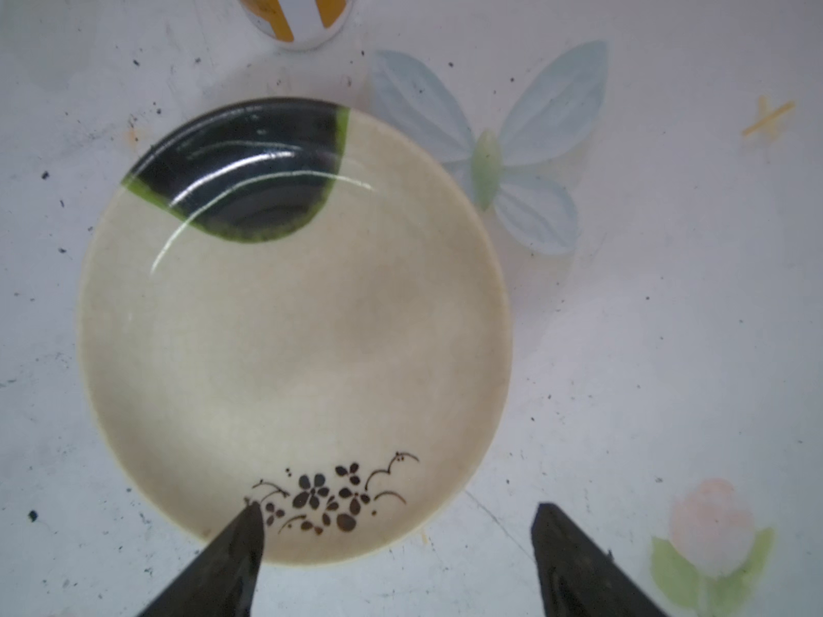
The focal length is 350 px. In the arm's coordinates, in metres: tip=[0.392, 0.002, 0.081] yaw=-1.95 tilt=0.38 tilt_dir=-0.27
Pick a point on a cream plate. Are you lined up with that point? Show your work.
Cream plate: at (294, 331)
Going straight down, the gripper lands at: (399, 459)
Offset right in the image ≈ -0.042 m
Offset up in the image ≈ 0.044 m
Image right, in the arm's axes = (cos(yaw), sin(yaw)) = (cos(-1.95), sin(-1.95)) = (-0.370, -0.929)
Image up, in the arm's axes = (-sin(yaw), cos(yaw)) = (0.929, -0.370)
Move = offset right × image right + offset up × image up = -0.042 × (-0.370, -0.929) + 0.044 × (0.929, -0.370) = (0.056, 0.023) m
Goal = tip + move = (0.392, 0.002) + (0.056, 0.023) = (0.448, 0.025) m
Distance to move = √(0.056² + 0.023²) = 0.061 m
Lined up (within 0.02 m)? 0.061 ≥ 0.02, so no
